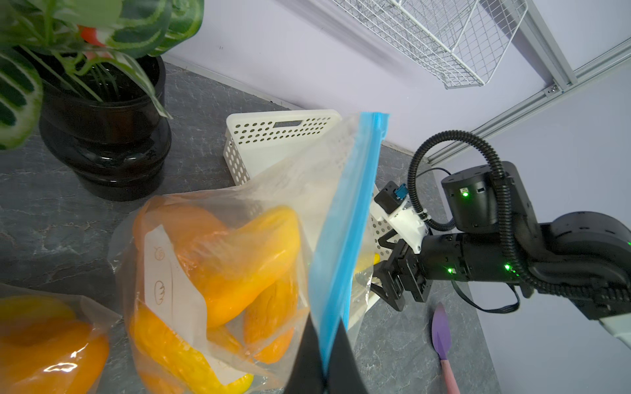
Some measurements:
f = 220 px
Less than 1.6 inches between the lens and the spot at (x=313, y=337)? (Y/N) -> N
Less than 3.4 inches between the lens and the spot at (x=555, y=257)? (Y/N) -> N
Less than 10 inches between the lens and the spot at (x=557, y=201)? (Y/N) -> N
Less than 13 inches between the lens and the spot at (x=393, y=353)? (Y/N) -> N
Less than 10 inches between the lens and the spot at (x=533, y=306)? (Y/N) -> N
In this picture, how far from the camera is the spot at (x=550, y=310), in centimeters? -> 55.4 centimeters
